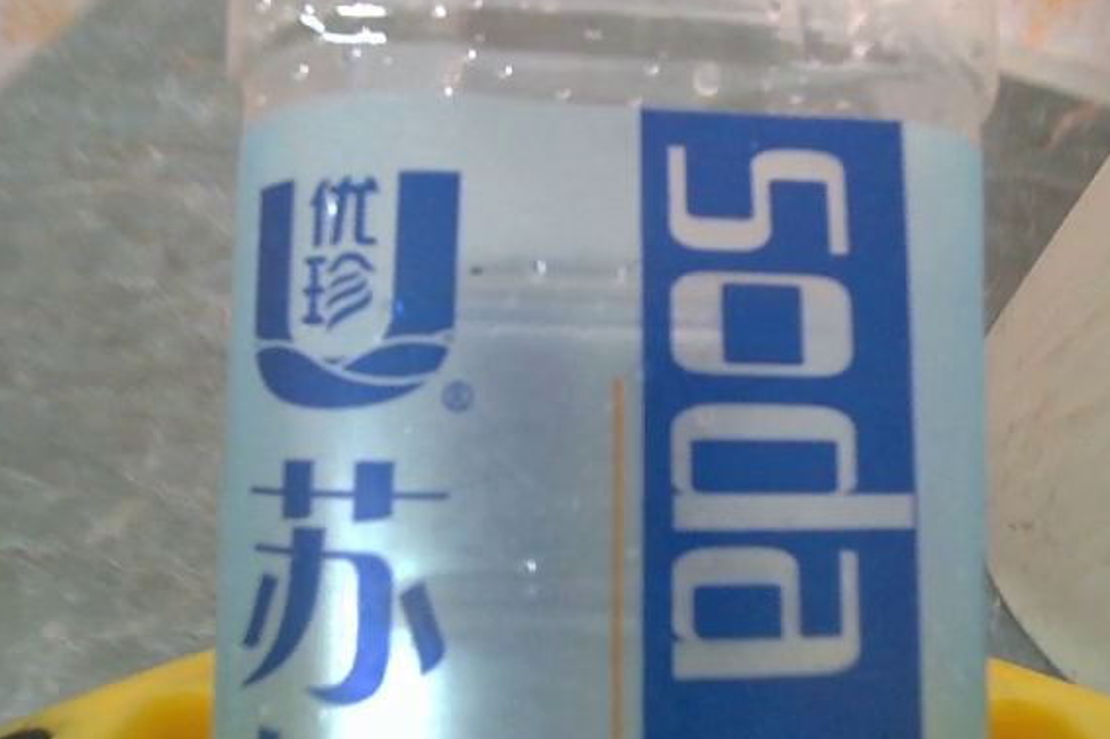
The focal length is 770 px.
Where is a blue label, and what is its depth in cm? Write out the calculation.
Pixel: (781, 581)
Endpoints: (646, 476), (915, 475)
Span in the image = √((915 − 646)² + (476 − 475)²) = 269 px
Physical span ≈ 1.6 cm
Distance from the camera = focal length × physical span ÷ span in the image = 770 × 1.6 ÷ 269 = 4.6 cm
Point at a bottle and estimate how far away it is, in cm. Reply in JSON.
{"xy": [603, 506], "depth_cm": 4.5}
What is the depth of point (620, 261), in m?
0.048
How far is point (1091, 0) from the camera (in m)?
0.390
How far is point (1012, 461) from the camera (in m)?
0.253
